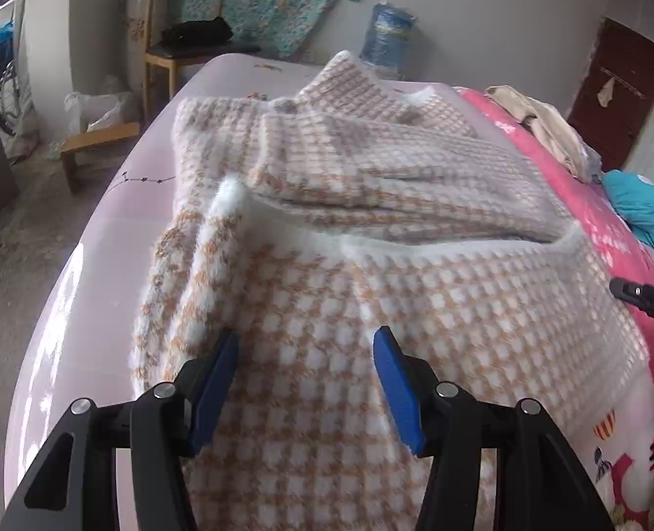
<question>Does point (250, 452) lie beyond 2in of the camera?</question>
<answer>Yes</answer>
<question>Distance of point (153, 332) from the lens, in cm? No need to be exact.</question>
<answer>Approximately 11cm.</answer>
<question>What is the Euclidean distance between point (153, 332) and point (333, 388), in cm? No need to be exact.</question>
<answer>It's about 8cm.</answer>
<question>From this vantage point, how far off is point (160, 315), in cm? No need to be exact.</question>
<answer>The camera is 11cm from point (160, 315).</answer>
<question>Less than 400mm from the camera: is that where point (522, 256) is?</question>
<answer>Yes</answer>
